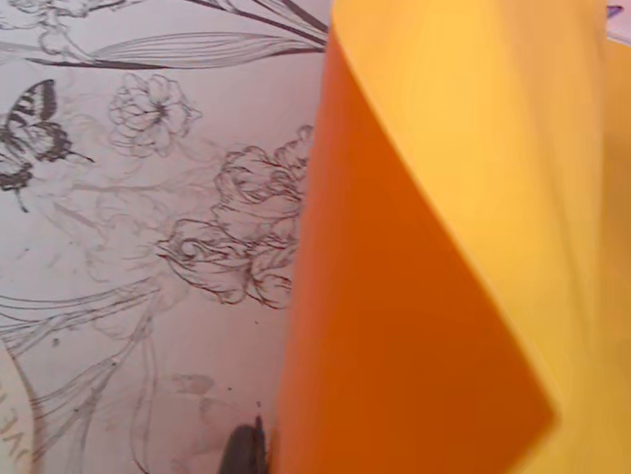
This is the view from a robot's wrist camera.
### From pixel column 217, row 238, how far is pixel column 214, row 148 (centimeters)? Just the number.
5.9

### Please tell me the depth of pixel column 97, row 57 as seen from the camera. Answer in centimeters. Just the number.
37.9

### Camera distance of pixel column 217, row 238 (centimeters)? Just the number.
34.3

### Kindly provide the distance between pixel column 266, row 155 and pixel column 187, row 127. Answer in centimeters. Just the number.
5.1

### Measure the straight-line distance from pixel column 204, row 255 to pixel column 97, row 57. Answer in centimeters. Just the number.
14.9

### depth from camera for pixel column 220, row 143
Answer in centimeters. Just the number.
37.4

